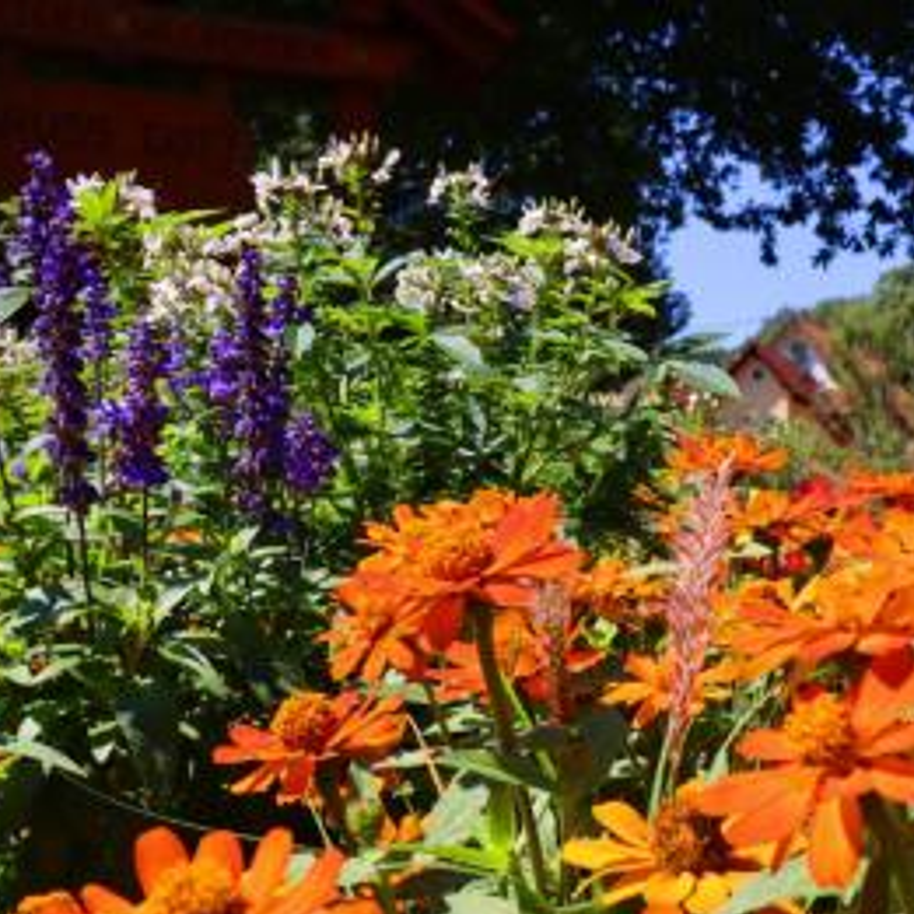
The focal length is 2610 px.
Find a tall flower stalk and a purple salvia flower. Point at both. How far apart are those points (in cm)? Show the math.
Tall flower stalk: at (691, 611), depth ≈ 61.1 cm
Purple salvia flower: at (57, 323), depth ≈ 114.3 cm
Difference in the image plane ≈ 32.2 cm
Depth difference = 114.3 − 61.1 = 53.2 cm
Straight-line distance = √(difference in the image plane² + depth difference²) = √(32.2² + 53.2²) = 62.2 cm
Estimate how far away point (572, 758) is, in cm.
68.8
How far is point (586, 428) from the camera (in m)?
1.470
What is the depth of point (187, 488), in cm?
130.1
